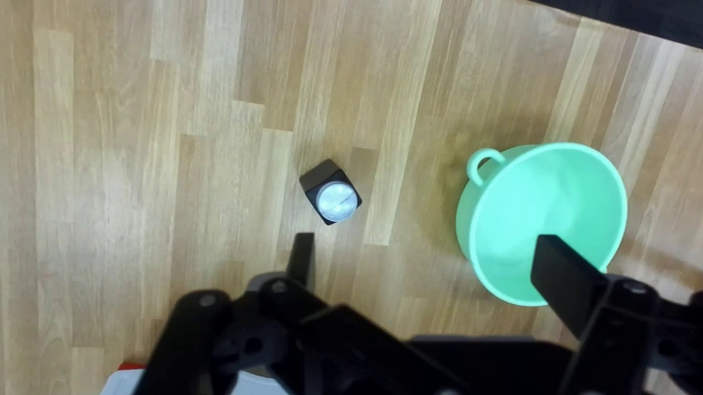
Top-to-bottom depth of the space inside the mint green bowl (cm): 5.8 cm
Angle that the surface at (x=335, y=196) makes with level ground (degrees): 10°
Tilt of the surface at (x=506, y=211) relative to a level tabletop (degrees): 5°
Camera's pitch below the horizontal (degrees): 71°
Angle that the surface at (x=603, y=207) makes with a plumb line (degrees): 16°
